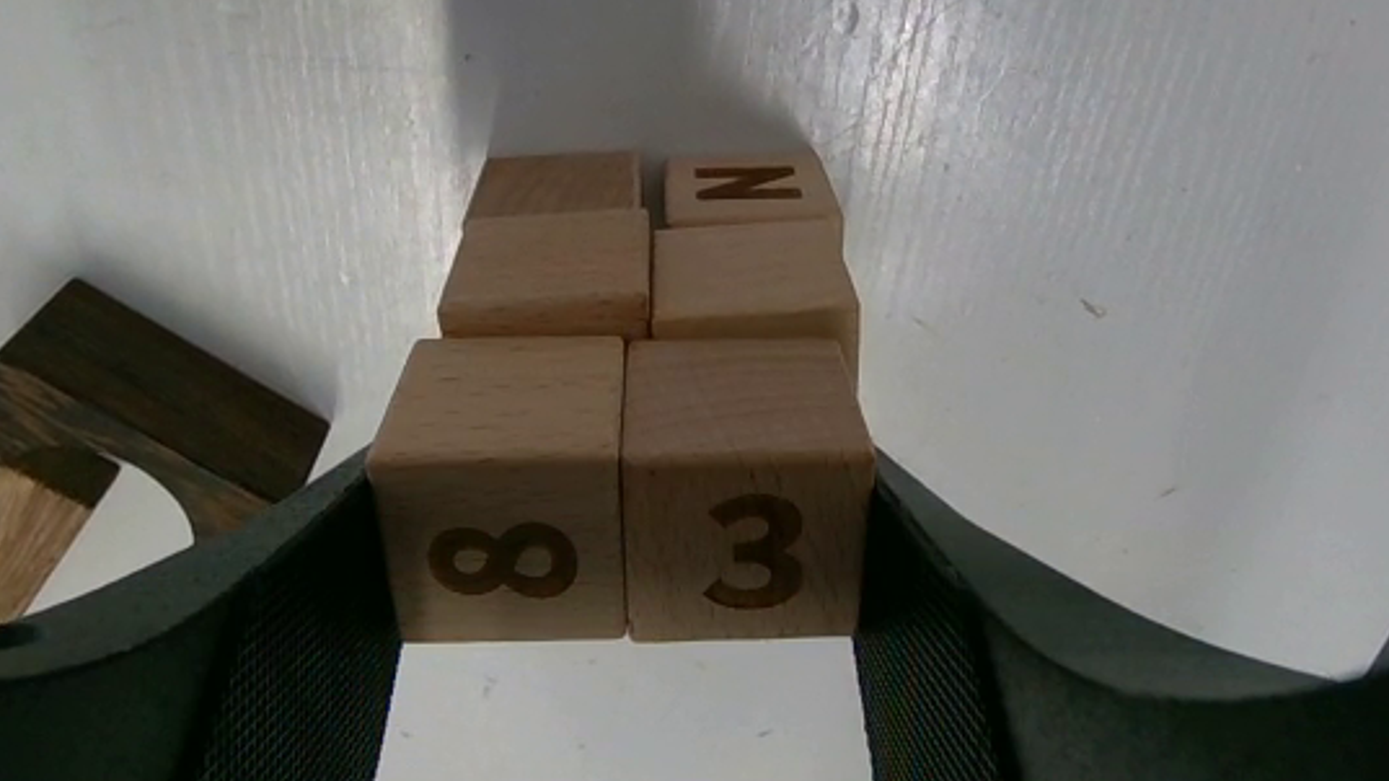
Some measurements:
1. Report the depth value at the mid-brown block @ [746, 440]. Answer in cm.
12.1 cm.
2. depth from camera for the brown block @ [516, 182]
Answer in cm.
18.0 cm, roughly.
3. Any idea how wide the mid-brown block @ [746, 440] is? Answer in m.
About 0.029 m across.
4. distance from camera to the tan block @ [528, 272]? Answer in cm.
Looks like 14.7 cm.
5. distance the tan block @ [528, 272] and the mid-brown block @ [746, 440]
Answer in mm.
Close to 45 mm.
